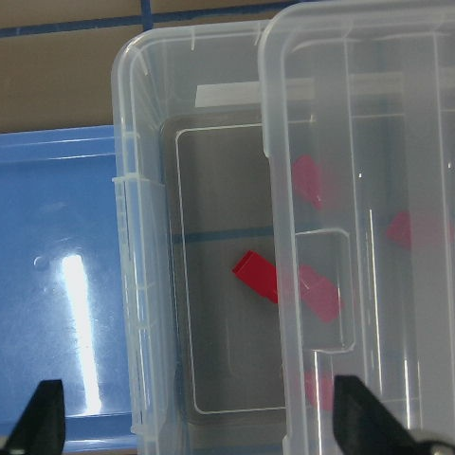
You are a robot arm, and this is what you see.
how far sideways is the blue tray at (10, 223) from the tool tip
177 millimetres to the left
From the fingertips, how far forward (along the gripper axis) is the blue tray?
about 323 millimetres
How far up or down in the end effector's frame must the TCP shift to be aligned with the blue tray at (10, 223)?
30 millimetres up
